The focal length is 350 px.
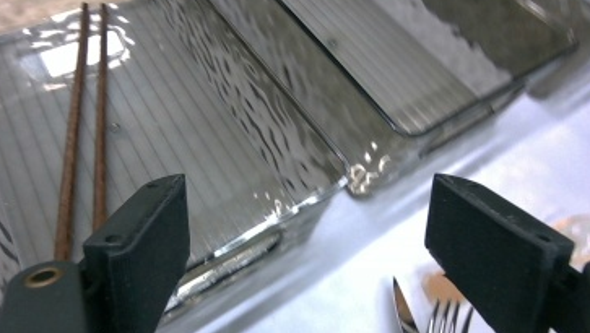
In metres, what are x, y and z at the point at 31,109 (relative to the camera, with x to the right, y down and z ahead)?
(-0.178, -0.039, 0.230)

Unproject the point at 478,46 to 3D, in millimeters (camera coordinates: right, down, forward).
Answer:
(140, -92, 274)

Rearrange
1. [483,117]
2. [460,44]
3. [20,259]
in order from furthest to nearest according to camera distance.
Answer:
[460,44]
[483,117]
[20,259]

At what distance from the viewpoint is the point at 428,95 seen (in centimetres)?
28.8

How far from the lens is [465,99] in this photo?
0.957ft

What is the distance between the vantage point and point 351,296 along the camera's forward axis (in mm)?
201

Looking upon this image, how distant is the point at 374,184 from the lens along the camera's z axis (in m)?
0.214

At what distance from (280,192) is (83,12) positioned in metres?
0.221

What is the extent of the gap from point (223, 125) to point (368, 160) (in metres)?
0.105

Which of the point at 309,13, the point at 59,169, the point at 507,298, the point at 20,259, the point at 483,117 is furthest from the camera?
the point at 309,13

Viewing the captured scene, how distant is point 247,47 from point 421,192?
0.488ft

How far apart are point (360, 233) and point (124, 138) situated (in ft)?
0.541

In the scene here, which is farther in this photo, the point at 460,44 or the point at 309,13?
the point at 309,13

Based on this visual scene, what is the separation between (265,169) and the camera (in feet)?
0.761

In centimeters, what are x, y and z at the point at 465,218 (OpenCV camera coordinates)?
(4.0, 1.2, 8.4)

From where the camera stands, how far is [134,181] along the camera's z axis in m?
0.215

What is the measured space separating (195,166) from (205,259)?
0.366ft

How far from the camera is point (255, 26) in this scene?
0.241 m

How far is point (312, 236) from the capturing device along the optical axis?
8.51 inches

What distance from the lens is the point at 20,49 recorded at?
25.5cm

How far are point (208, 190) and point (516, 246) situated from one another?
177mm

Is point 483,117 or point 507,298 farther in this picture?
point 483,117

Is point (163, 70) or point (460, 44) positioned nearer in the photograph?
point (163, 70)
